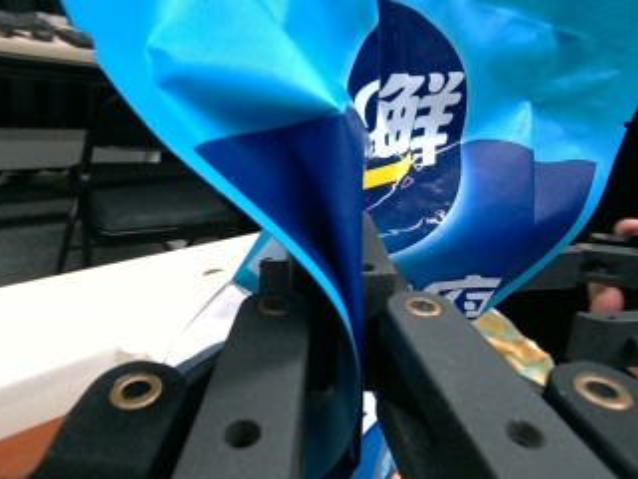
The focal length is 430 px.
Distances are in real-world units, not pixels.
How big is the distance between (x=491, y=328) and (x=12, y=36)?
125.7 centimetres

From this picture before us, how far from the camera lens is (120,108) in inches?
34.10

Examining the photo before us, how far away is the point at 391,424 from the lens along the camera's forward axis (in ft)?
0.24

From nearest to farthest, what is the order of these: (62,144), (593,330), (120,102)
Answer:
1. (593,330)
2. (120,102)
3. (62,144)

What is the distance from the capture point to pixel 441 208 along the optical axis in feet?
0.48

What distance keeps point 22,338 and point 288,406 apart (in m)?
0.43

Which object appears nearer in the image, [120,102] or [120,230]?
[120,102]

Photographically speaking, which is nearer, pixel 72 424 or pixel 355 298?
pixel 72 424

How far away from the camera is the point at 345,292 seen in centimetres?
7.4

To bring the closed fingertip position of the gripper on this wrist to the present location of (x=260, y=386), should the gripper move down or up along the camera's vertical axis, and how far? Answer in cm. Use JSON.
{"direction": "down", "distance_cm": 1.8}

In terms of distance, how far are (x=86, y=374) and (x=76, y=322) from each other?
0.17m

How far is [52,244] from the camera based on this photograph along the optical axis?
5.160 feet

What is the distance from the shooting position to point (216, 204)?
123.6cm

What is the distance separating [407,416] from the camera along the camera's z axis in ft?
0.23

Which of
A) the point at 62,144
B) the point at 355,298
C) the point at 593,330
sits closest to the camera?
the point at 355,298

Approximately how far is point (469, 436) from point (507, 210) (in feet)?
0.39

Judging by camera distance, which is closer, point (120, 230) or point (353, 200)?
point (353, 200)

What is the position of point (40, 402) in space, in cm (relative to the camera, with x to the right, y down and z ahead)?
(-17.5, 10.2, 26.1)

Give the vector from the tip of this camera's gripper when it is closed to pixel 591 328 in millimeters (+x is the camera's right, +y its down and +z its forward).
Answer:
(109, 35, 72)

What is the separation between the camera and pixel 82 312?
0.44 metres

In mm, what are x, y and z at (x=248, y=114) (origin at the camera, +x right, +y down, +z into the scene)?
(-11, -20, 69)

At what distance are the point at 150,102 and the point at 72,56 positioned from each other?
121.4 cm

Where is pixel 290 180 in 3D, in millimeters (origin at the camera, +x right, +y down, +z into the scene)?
(-5, -10, 74)

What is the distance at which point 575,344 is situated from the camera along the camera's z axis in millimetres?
190

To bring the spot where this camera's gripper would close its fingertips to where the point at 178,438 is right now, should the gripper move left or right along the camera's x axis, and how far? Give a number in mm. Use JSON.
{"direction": "left", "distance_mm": 22}

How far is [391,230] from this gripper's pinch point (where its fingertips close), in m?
0.04

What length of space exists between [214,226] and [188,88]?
1165 mm
